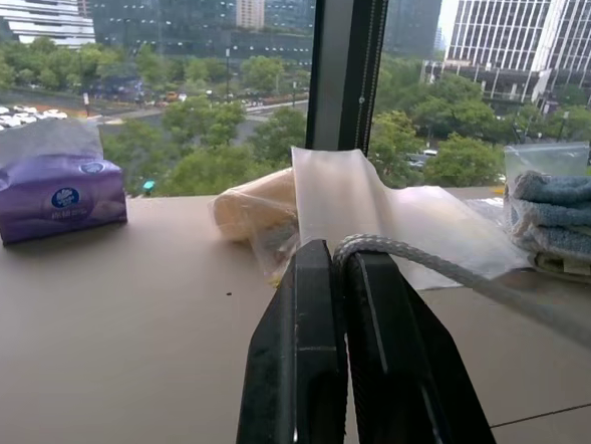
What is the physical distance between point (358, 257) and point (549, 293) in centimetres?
33.8

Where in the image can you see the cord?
(426, 262)

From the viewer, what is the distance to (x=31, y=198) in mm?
351

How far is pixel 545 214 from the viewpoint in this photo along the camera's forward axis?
333 millimetres

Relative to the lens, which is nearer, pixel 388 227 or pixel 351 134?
pixel 388 227

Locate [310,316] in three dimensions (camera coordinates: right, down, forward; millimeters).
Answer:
(3, 16, 66)

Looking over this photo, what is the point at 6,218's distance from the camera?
0.341m

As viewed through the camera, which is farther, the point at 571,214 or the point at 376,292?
the point at 571,214

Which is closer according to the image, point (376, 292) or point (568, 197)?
point (376, 292)

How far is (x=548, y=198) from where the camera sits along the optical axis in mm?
340

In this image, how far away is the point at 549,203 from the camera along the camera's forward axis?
13.46 inches

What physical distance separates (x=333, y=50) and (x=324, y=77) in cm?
5.1

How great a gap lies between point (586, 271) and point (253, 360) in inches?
15.48

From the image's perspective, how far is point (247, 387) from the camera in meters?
0.060

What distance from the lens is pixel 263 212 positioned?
353 millimetres

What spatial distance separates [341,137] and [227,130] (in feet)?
0.950

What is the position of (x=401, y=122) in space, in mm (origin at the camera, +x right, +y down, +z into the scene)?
(261, -246, 968)

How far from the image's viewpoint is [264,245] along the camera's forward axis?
1.115ft
